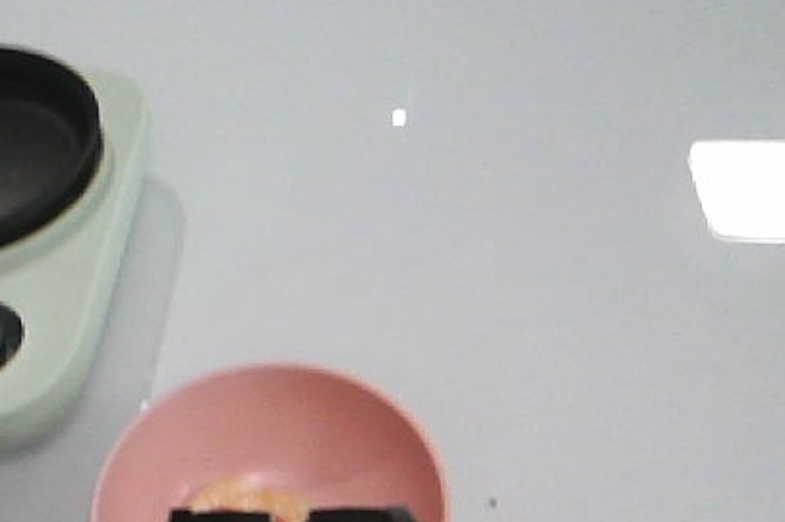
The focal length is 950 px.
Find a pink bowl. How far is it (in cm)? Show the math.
Pixel: (306, 432)
Edge pixels: (92, 508), (421, 438)
Size in pixels = √((421 − 92)² + (508 − 438)²) = 336 px
True size ≈ 13.1 cm
Distance = focal length × true size ÷ size in pixels = 950 × 13.1 ÷ 336 = 37.0 cm
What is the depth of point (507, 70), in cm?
62.8
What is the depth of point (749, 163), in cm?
55.4
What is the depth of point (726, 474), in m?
0.423
